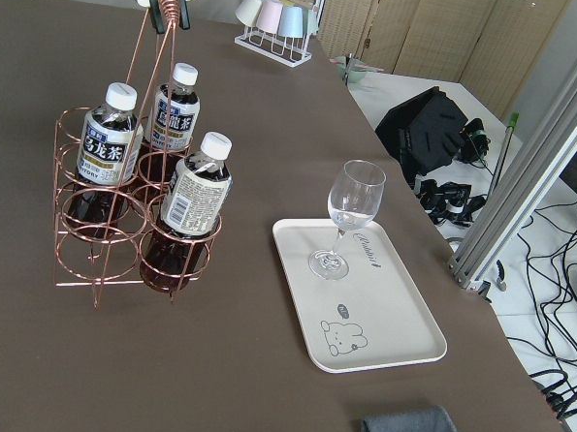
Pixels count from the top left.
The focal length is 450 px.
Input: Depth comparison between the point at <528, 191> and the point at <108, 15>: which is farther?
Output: the point at <108, 15>
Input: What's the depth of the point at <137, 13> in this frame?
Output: 5ft
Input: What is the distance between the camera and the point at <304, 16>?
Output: 4ft
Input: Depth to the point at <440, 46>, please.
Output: 8ft
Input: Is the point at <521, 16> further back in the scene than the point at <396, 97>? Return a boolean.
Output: true
